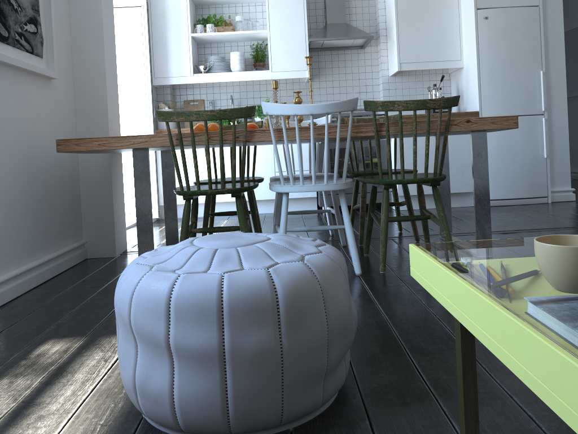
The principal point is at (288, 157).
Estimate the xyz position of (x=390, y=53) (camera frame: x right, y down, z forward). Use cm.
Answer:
(105, -108, 514)

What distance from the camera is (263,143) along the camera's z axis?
264 cm

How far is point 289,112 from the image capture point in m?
2.27

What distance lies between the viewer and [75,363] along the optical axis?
149cm

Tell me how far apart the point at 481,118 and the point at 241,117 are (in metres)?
1.15

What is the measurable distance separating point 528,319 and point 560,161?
4.32 m

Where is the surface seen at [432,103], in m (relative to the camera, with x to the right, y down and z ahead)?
(0.67, -0.25, 2.32)

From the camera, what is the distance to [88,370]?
143 centimetres

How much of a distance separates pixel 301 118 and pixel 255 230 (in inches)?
29.1

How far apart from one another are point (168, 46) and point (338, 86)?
5.97 feet

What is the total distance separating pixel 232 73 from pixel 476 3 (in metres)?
2.39

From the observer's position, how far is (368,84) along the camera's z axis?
5.37 metres

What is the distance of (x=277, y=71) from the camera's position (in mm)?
4976

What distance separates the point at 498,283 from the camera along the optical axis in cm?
728

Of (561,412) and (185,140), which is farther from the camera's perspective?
(185,140)

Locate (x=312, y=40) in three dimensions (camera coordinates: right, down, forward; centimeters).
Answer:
(23, -114, 484)

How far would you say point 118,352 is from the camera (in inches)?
46.2

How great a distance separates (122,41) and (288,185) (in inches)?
518

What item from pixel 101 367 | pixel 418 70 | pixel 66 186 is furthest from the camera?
pixel 418 70

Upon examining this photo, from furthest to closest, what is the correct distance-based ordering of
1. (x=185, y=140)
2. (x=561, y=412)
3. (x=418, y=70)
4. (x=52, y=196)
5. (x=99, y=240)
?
(x=418, y=70)
(x=99, y=240)
(x=52, y=196)
(x=185, y=140)
(x=561, y=412)

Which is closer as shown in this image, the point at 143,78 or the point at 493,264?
the point at 493,264

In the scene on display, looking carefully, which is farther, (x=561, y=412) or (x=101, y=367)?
(x=101, y=367)

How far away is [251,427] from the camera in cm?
103
